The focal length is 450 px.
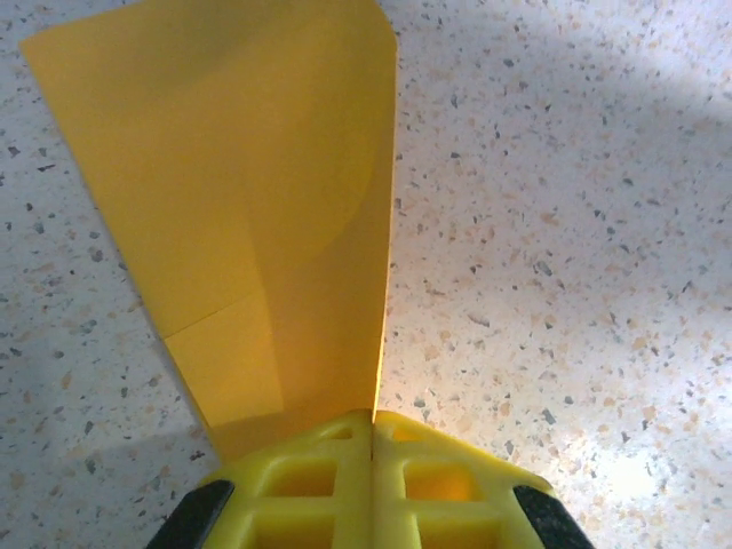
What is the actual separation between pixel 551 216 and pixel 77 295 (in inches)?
5.24

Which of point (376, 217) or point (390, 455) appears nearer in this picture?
point (390, 455)

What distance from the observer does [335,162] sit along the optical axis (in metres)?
0.13

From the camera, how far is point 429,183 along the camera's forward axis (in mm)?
134

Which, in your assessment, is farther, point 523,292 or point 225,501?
point 523,292

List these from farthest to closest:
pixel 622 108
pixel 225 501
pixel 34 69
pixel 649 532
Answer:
pixel 622 108, pixel 34 69, pixel 649 532, pixel 225 501

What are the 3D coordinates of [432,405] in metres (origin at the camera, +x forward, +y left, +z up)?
(0.111, -0.017, -0.033)

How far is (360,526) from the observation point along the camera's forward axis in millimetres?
55

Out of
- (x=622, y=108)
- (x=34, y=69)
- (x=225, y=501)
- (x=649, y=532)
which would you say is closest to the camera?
(x=225, y=501)

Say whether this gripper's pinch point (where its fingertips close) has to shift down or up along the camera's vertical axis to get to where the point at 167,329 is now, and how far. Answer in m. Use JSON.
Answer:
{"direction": "up", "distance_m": 0.020}

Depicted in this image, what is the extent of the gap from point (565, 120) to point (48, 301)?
162 millimetres

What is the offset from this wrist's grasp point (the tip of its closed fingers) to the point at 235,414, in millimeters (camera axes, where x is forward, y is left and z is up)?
(11, 32, 1)

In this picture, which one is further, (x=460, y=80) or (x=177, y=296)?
(x=460, y=80)

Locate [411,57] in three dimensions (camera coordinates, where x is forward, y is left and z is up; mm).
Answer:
(151, -15, 73)

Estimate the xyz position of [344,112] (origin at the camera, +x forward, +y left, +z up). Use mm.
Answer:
(137, 7, 50)

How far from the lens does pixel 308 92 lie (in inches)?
5.38

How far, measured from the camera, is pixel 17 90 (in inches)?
4.97

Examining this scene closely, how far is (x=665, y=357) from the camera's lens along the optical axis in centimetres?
12.4

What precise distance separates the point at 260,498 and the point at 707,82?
0.21 metres

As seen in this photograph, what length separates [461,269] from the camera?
0.13 m

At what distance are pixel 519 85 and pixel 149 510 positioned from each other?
0.16 metres

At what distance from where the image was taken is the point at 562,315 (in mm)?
125

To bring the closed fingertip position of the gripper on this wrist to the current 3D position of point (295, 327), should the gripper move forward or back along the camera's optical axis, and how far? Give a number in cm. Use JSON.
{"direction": "forward", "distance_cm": 2.0}

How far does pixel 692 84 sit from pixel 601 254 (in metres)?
0.09

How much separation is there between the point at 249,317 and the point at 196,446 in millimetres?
32

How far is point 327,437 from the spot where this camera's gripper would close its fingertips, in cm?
1.8

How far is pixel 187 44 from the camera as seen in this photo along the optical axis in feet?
0.45
